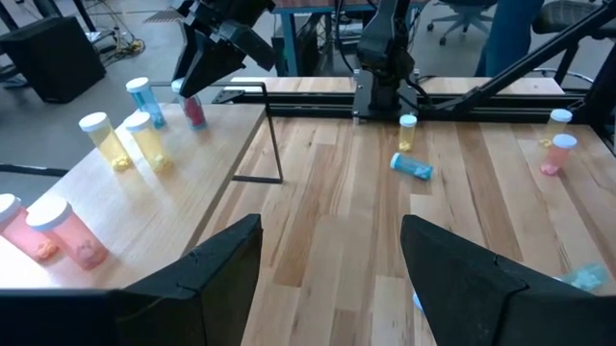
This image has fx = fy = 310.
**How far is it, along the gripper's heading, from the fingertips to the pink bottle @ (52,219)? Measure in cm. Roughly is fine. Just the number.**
10

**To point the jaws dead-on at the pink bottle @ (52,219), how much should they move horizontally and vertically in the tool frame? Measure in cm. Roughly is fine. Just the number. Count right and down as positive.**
-20, 5

